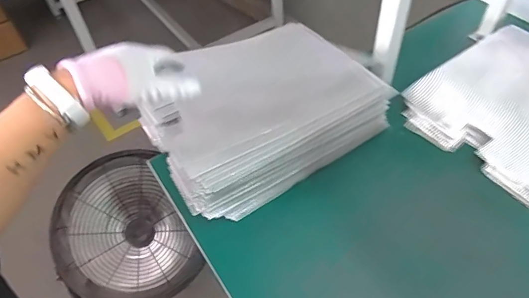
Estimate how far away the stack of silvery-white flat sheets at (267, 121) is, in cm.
63.6
